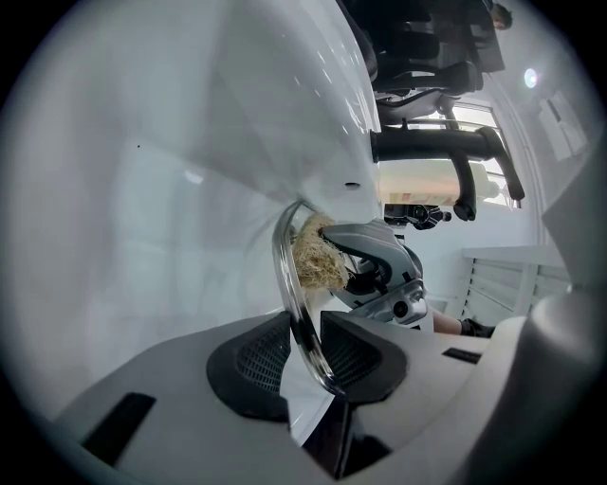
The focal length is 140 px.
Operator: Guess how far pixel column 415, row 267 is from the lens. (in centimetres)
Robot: Approximately 12.7 cm.
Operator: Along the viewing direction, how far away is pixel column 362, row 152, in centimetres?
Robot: Approximately 12.6 cm.
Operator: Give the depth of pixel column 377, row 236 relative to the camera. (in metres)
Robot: Approximately 0.127 m.
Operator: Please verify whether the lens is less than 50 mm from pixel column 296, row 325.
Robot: Nope.
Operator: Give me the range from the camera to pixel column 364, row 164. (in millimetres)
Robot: Approximately 141 mm.
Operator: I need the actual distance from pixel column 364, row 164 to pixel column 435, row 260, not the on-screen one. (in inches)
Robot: Approximately 147.5 in.
